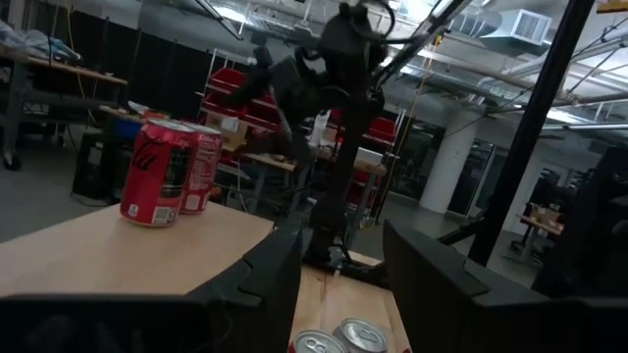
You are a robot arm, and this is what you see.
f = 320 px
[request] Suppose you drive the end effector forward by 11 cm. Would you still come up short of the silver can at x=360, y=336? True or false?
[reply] True.
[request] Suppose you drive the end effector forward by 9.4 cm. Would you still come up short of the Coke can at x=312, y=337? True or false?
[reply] True.
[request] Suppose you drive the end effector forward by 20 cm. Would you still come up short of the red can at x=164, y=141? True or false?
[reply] True.
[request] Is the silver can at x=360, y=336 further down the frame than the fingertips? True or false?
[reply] True.
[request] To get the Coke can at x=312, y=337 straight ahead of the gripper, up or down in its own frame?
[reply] Down.
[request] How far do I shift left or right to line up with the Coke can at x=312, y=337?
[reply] 1.4 cm left.
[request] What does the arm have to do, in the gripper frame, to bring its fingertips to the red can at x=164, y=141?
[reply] 18.4 cm left; 2.7 cm down; 25.7 cm forward.
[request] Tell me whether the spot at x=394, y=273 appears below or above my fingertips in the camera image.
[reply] Below.
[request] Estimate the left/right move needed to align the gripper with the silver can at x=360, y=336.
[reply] 3.8 cm right.
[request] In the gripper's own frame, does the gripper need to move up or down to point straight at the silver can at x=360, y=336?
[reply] Down.
